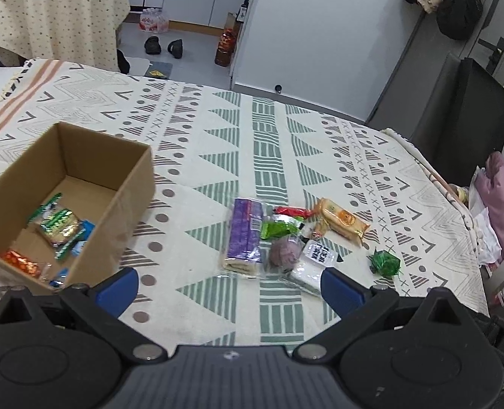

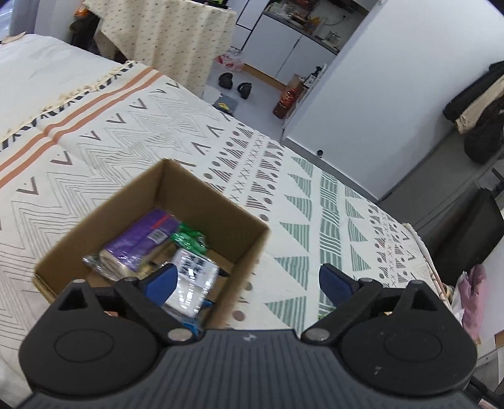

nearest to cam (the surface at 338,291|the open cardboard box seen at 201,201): the surface at 338,291
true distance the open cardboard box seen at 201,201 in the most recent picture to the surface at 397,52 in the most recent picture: 150.3 centimeters
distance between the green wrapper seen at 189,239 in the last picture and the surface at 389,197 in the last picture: 178.9 centimeters
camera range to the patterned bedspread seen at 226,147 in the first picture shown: 51.5 centimeters
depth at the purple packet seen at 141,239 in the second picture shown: 24.1 centimeters
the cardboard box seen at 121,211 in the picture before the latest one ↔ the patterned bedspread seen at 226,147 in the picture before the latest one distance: 29.1 centimeters
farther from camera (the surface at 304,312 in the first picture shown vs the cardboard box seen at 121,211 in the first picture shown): the surface at 304,312 in the first picture shown
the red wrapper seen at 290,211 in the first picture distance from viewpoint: 41.9 centimeters
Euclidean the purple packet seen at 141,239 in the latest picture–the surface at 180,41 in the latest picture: 69.4 centimeters
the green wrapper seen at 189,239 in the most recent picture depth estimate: 27.0 centimeters
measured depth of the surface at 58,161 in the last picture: 28.9 centimeters
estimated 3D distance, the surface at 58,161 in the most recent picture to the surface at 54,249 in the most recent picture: 24.6 centimeters
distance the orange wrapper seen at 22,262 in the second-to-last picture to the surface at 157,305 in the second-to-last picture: 16.8 centimeters
